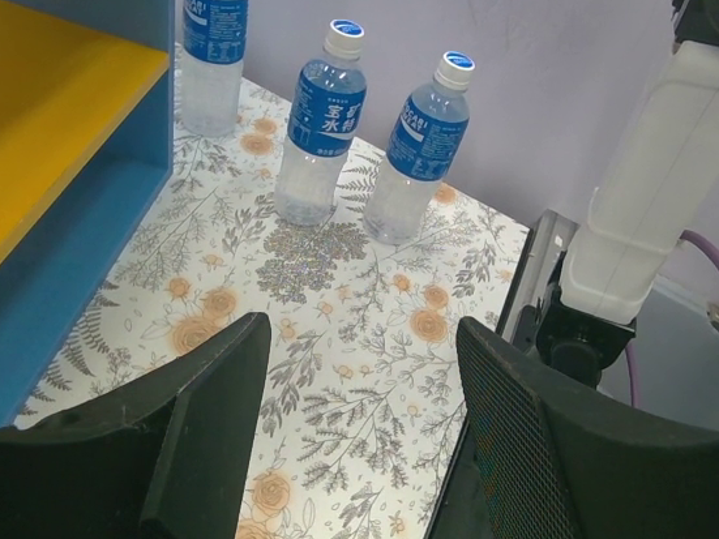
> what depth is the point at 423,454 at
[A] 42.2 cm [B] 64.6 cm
A
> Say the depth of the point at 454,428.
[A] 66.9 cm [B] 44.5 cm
B
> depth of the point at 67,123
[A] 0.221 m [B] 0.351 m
B
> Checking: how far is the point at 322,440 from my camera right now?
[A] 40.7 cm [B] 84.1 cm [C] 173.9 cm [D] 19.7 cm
A
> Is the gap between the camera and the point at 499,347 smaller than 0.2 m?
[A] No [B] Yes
B
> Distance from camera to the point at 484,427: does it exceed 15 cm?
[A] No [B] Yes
A
